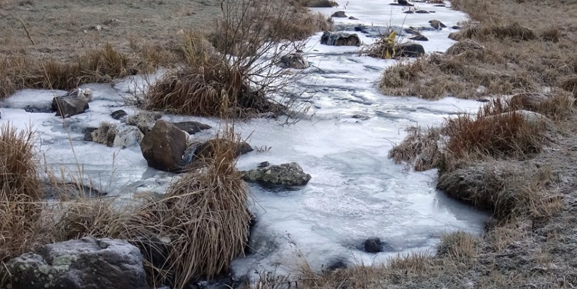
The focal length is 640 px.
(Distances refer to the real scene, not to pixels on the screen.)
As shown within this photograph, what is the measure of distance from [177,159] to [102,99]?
7.01 ft

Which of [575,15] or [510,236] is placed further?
[575,15]

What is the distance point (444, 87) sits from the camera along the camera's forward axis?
302 inches

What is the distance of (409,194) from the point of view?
4.89 metres

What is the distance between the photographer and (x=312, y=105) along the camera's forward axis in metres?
7.02

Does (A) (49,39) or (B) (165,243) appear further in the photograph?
(A) (49,39)

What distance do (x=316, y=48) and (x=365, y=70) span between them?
149 centimetres

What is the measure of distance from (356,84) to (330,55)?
1.73 meters

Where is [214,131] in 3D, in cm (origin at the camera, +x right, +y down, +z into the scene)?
(-70, -12, 599)

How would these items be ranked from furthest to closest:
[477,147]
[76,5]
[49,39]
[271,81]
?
1. [76,5]
2. [49,39]
3. [271,81]
4. [477,147]

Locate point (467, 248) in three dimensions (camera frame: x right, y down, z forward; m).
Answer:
(1.06, 0.61, 3.82)

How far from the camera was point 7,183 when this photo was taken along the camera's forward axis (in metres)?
4.11

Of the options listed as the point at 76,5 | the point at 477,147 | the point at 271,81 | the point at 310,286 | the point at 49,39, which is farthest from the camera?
the point at 76,5

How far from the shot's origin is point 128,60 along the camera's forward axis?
7718 millimetres

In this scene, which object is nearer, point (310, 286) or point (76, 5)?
point (310, 286)

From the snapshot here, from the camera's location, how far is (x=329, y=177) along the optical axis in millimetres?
5156

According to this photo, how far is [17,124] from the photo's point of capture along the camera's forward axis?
19.5 ft

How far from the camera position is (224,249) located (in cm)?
400

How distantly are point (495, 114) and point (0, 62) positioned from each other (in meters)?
5.12

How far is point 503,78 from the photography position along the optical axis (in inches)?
313

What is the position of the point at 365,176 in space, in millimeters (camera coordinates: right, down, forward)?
(626, 255, 5211)

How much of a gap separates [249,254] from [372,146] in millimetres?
2149

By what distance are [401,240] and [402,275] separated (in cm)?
60
